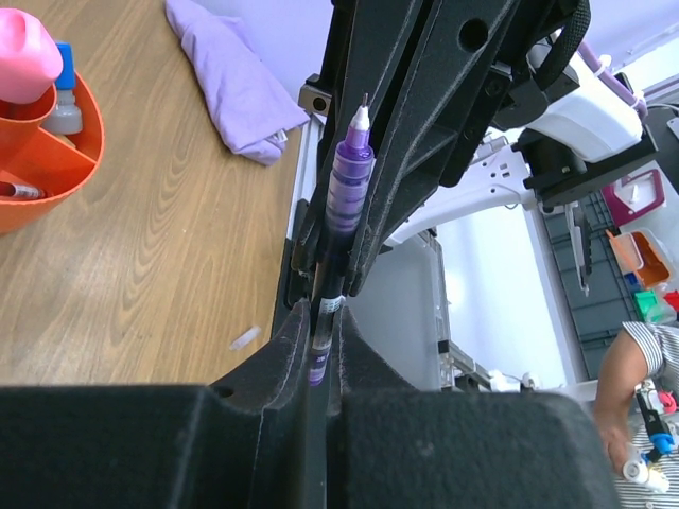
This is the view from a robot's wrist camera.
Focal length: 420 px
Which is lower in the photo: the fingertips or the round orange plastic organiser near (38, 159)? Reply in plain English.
The fingertips are lower in the photo.
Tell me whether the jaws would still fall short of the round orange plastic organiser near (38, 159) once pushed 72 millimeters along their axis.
Yep
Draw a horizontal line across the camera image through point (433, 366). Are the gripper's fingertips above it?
Yep.
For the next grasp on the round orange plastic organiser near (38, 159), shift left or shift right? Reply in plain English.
For alignment with the round orange plastic organiser near (38, 159), the direction of travel is left.
